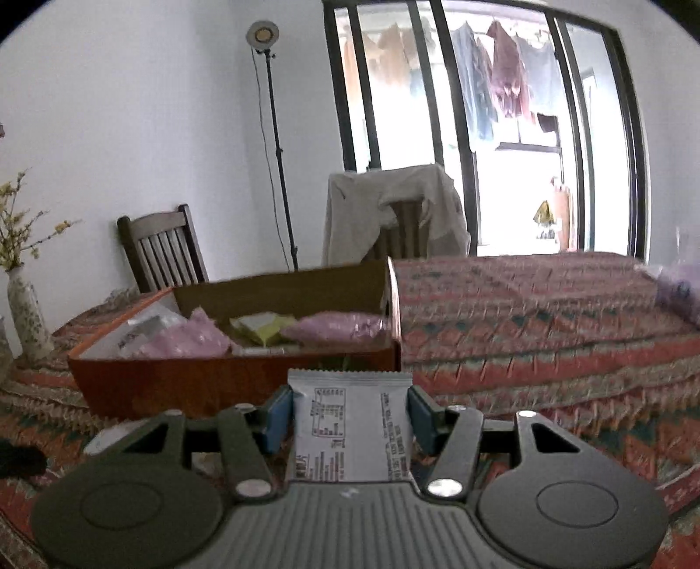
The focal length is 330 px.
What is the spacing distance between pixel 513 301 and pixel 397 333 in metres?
0.278

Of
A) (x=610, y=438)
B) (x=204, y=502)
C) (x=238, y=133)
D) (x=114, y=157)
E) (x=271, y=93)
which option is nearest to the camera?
(x=204, y=502)

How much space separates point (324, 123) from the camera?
1.722m

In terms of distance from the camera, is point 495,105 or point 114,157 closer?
point 114,157

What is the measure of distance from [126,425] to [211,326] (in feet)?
0.425

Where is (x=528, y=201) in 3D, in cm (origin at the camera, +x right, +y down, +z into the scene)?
(204.5, -131.8, 319.3)

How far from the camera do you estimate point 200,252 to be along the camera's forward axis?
1.201 meters

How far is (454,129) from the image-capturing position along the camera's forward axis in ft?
5.749

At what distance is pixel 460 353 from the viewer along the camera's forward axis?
1.005 feet

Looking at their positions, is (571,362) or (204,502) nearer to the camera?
(204,502)

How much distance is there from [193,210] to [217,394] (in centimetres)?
128.7

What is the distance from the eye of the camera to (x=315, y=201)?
1.860m

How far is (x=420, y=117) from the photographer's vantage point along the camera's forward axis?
178.2 centimetres

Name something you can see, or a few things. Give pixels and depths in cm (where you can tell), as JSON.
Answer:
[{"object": "orange cardboard box", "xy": [188, 385], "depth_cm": 21.9}, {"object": "patterned vase", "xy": [29, 315]}, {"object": "lamp stand", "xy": [278, 148], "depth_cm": 156.6}, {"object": "white snack packet", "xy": [350, 429], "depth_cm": 12.0}]

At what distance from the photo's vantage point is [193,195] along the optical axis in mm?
1235

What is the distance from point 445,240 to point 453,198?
16.0cm

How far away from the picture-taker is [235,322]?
41.0 centimetres

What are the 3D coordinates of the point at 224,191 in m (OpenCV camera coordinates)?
(-0.659, -0.650, 1.514)
